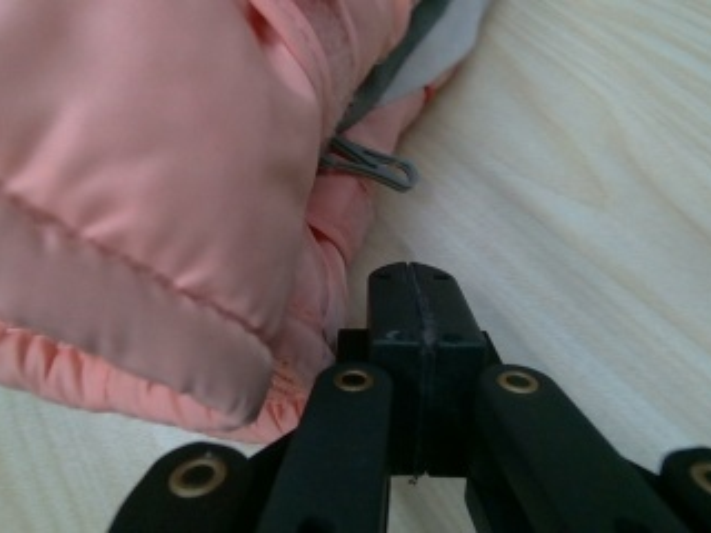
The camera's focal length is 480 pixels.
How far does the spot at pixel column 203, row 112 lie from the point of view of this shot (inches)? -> 2.6 inches.
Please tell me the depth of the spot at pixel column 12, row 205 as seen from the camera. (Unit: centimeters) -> 5.8 centimeters.
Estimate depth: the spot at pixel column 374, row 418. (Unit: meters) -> 0.063 meters.
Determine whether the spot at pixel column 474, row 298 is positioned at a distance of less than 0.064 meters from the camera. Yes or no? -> No.
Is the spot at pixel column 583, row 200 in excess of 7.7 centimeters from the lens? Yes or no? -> Yes.
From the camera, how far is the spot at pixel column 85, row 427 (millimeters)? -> 124 millimeters.
